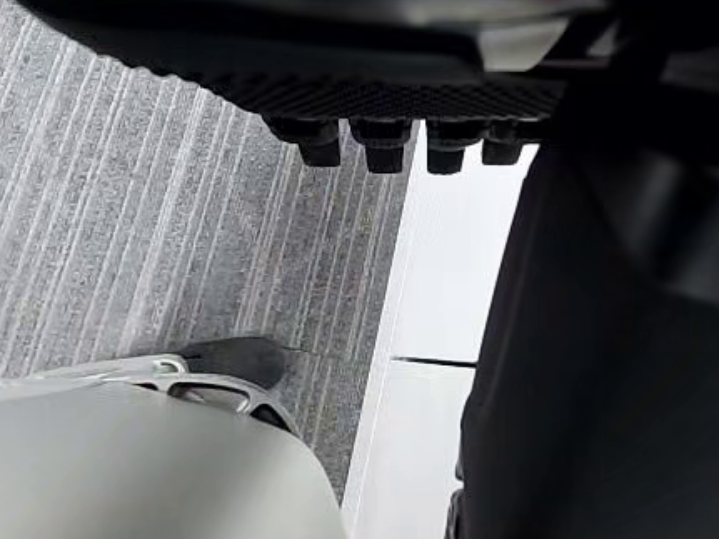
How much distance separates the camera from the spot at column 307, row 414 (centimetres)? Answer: Estimated at 60.6 centimetres.
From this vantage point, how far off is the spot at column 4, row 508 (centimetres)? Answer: Its depth is about 11.2 centimetres.
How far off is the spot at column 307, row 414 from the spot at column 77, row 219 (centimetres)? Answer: It's about 33.9 centimetres.
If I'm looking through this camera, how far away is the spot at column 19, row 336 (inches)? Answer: The spot at column 19, row 336 sits about 22.5 inches away.
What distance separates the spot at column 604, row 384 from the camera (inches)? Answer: 1.9 inches or so.
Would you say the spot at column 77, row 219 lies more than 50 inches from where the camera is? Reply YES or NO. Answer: NO
